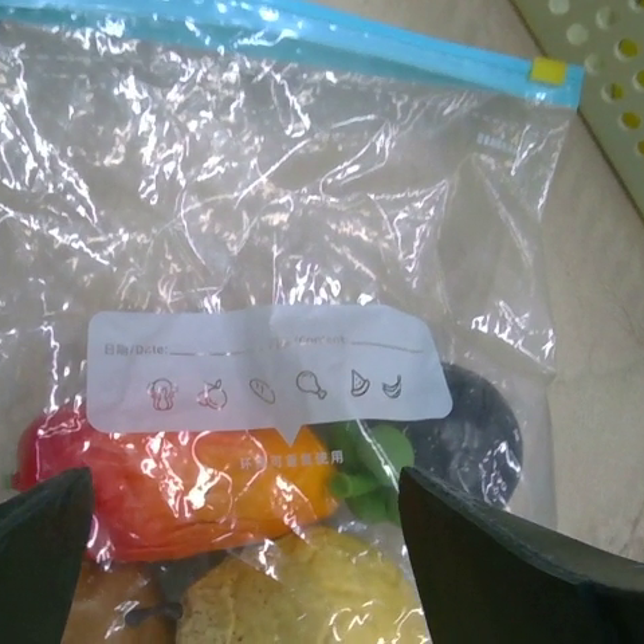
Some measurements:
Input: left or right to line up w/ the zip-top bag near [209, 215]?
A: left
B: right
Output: A
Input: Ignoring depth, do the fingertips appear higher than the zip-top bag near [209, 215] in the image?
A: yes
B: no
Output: B
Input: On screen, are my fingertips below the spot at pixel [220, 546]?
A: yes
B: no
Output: B
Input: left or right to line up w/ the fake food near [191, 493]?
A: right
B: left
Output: B
